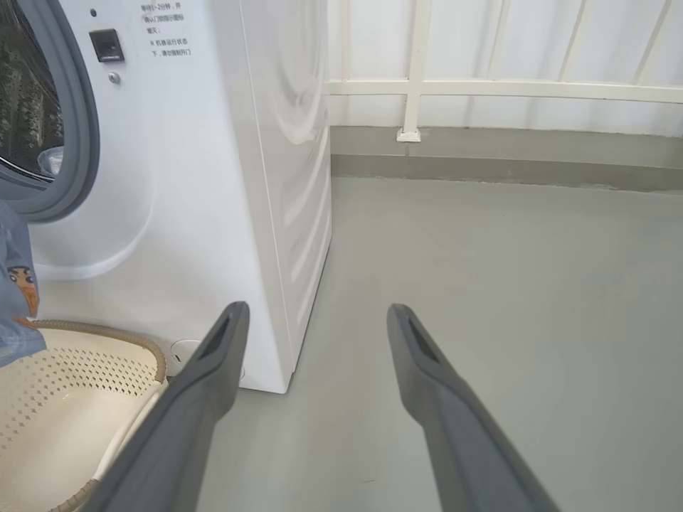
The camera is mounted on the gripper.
A string stretched from pixel (621, 66) to pixel (573, 487) would measure 89.7 cm.
A string stretched from pixel (496, 383) to pixel (373, 416) would measure 17.0 cm.
A string stretched from pixel (669, 440) to pixel (258, 45) would measure 59.6 cm.
Comparing pixel (496, 383) and pixel (258, 45), the smaller distance from the camera belongs to pixel (258, 45).
